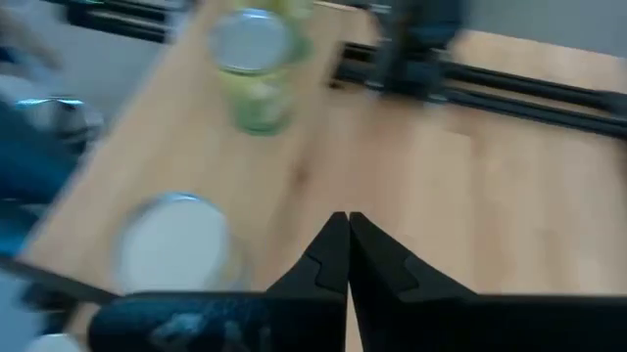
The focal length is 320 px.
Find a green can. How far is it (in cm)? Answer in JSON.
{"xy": [251, 42], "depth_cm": 25.6}
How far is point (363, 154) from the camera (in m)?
0.489
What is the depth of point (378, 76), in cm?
52.2
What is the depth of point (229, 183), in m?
0.304
